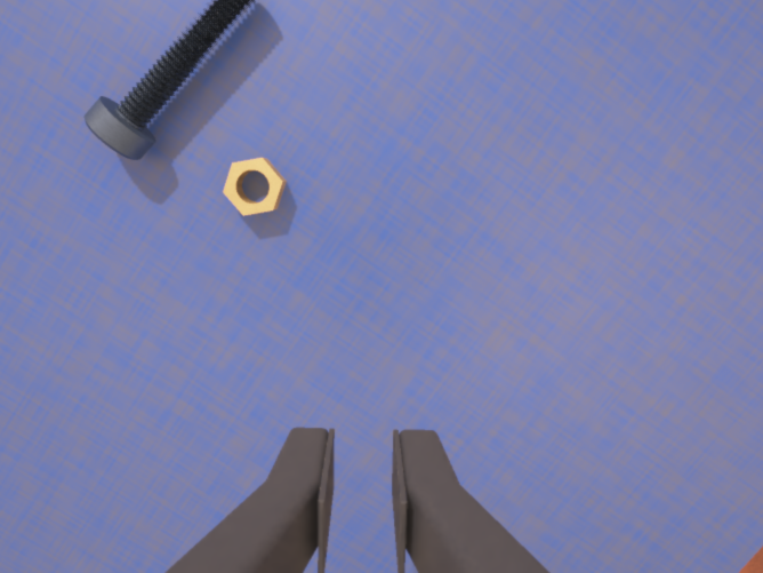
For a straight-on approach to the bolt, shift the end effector 7 centimeters left and 10 centimeters up.
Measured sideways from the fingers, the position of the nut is 5 centimeters left.
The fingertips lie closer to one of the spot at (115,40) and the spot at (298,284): the spot at (298,284).
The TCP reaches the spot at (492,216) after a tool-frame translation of 5 centimeters right, 5 centimeters up and 9 centimeters forward.
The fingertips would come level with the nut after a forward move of 8 centimeters.
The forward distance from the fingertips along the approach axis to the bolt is 7 centimeters.
